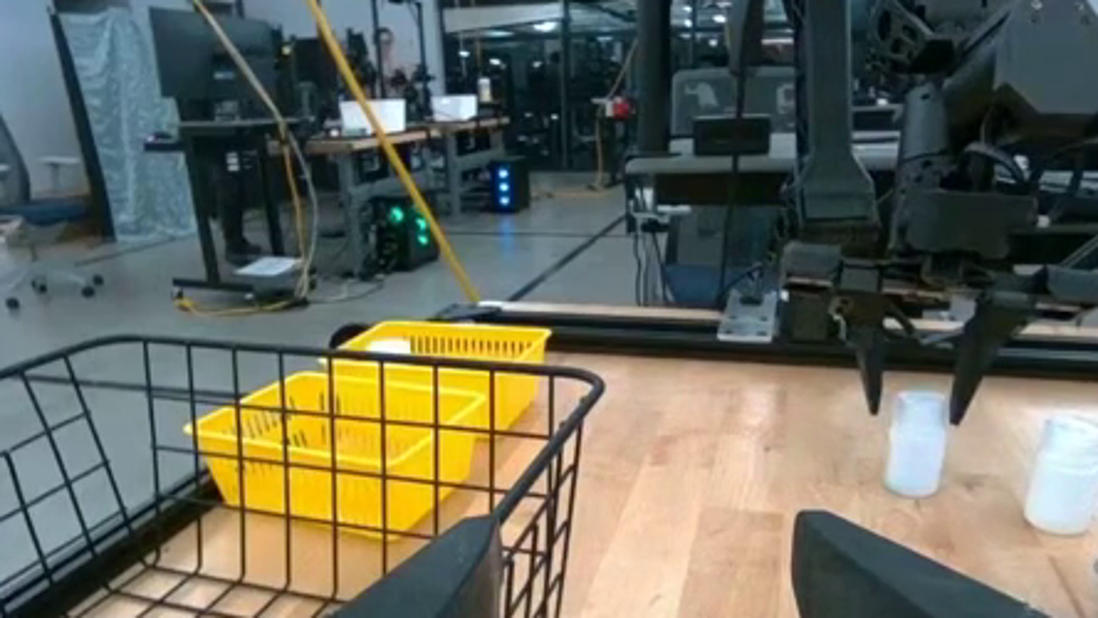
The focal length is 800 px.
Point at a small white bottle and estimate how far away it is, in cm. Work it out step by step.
Position in the image: (1072, 461)
Edges: (1054, 533), (1082, 418)
Span in the image = sqrt((1082 - 1054)**2 + (533 - 418)**2) = 118 px
Actual span ~ 7.0 cm
Distance = focal length * actual span / span in the image = 800 * 7.0 / 118 = 47.5 cm
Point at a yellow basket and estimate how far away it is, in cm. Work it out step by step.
Position in the image: (302, 498)
Edges: (188, 433), (470, 466)
Span in the image = sqrt((470 - 188)**2 + (466 - 433)**2) = 284 px
Actual span ~ 17.4 cm
Distance = focal length * actual span / span in the image = 800 * 17.4 / 284 = 49.0 cm
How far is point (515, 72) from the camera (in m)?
5.12
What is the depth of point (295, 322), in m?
3.62
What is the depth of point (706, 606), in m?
0.41
